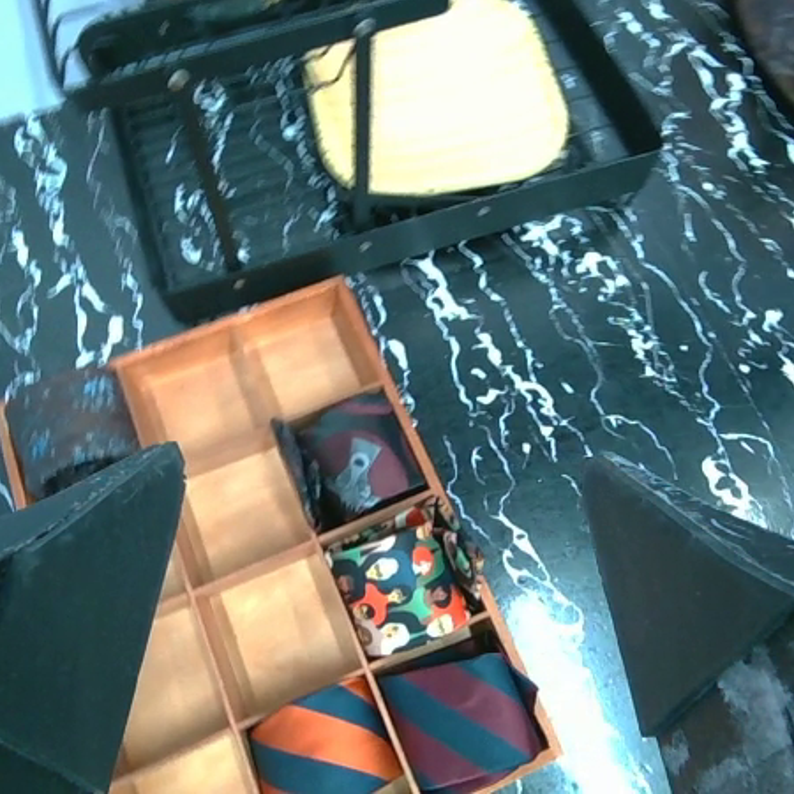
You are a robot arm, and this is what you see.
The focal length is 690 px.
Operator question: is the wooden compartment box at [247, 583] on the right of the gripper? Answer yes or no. No.
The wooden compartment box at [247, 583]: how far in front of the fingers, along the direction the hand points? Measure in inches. About 4.5 inches.
